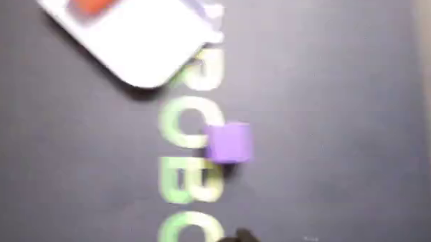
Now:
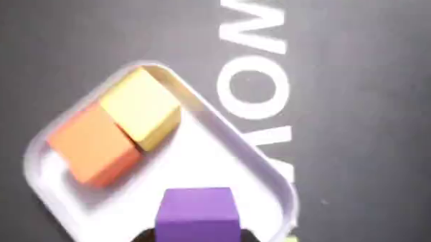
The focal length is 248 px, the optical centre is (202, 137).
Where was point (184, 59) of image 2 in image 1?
out of view
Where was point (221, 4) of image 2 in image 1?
out of view
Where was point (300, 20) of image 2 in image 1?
out of view
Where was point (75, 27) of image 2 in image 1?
out of view
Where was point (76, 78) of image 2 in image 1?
out of view
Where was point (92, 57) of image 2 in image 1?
out of view
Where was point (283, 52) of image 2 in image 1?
out of view
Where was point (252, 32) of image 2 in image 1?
out of view
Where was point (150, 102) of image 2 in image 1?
out of view
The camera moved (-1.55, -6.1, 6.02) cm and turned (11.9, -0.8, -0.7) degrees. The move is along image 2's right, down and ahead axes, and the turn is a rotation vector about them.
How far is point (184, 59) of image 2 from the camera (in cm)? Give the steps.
Match in image 1: out of view, so can't triangulate
Depth ≈ 12.4 cm
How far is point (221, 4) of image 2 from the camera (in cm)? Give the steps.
Match in image 1: out of view, so can't triangulate
Depth ≈ 13.3 cm
